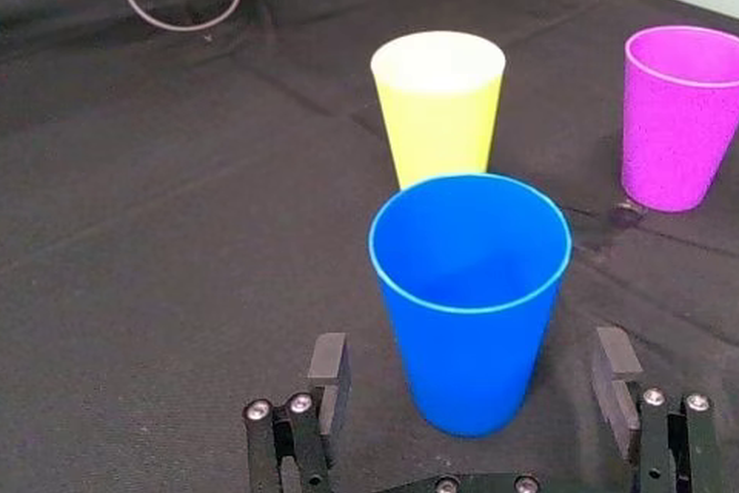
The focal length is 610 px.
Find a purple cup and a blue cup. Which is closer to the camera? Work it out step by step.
Purple cup: at (681, 148), depth ≈ 28.9 cm
Blue cup: at (468, 248), depth ≈ 23.3 cm
Comparison: 23.3 < 28.9
Closer to the camera: blue cup
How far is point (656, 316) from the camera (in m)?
0.266
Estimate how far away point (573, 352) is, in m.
0.252
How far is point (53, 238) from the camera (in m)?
0.317
